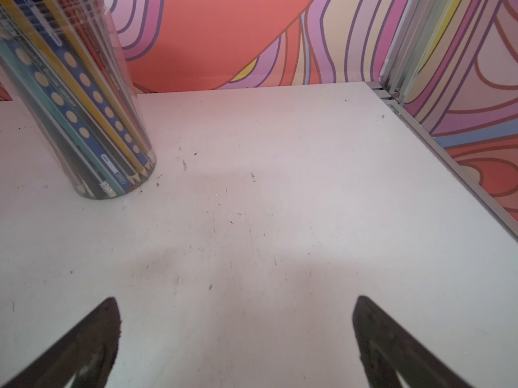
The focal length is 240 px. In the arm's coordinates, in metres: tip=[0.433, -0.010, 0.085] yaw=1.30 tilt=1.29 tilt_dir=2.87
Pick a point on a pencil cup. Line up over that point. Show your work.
Pencil cup: at (50, 46)
Where the gripper would land: (239, 358)
Gap right in the image ~ -0.118 m
Gap up in the image ~ 0.124 m
Image right, in the arm's axes = (cos(yaw), sin(yaw)) = (cos(1.30), sin(1.30)) = (0.267, 0.964)
Image up, in the arm's axes = (-sin(yaw), cos(yaw)) = (-0.964, 0.267)
Move = gap right * image right + gap up * image up = -0.118 * (0.267, 0.964) + 0.124 * (-0.964, 0.267) = (-0.151, -0.081) m
Target = tip + move = (0.433, -0.010) + (-0.151, -0.081) = (0.282, -0.091) m
Distance to move = sqrt((-0.151)**2 + (-0.081)**2) = 0.171 m
Lined up before the move (within 0.02 m)? 0.171 >= 0.02, so no
